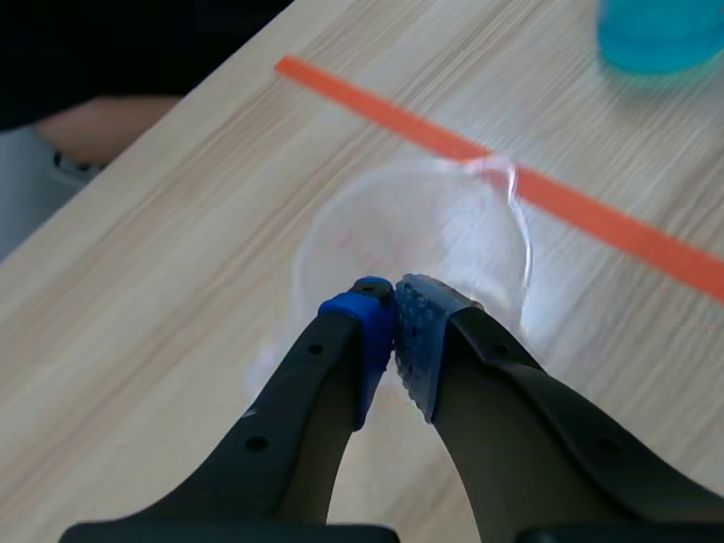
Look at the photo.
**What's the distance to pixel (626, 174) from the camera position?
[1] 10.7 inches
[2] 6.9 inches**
1

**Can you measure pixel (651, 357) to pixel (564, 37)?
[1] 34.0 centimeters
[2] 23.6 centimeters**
2

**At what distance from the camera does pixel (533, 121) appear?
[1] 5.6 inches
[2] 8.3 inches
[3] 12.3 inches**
3

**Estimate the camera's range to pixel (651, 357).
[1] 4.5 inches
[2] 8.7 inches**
2

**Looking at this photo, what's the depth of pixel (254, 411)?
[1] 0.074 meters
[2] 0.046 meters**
1

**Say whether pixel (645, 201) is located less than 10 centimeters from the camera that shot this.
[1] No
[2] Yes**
1

